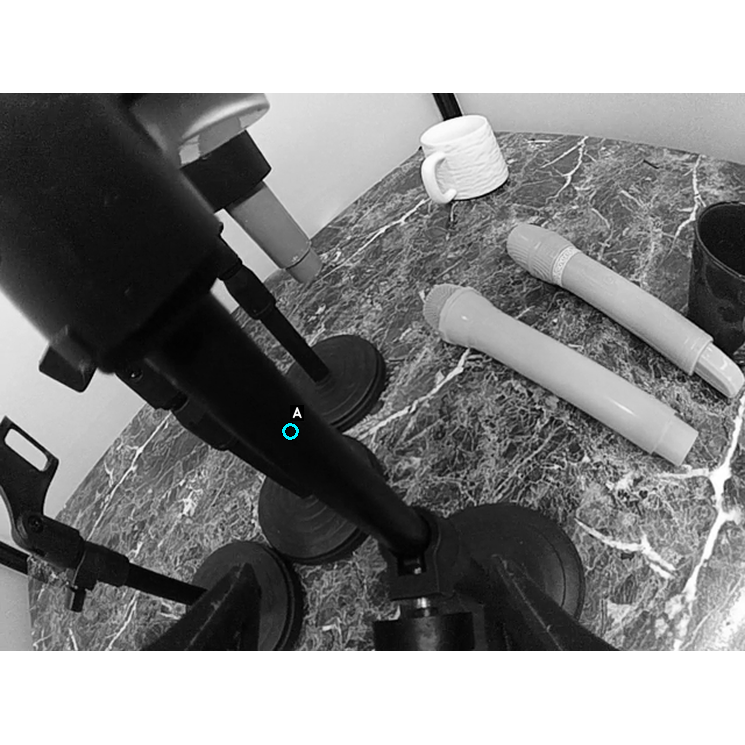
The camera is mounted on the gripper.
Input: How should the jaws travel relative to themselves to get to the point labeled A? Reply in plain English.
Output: Approximately 0.013 m to the left, 0.056 m up and 0.014 m back.
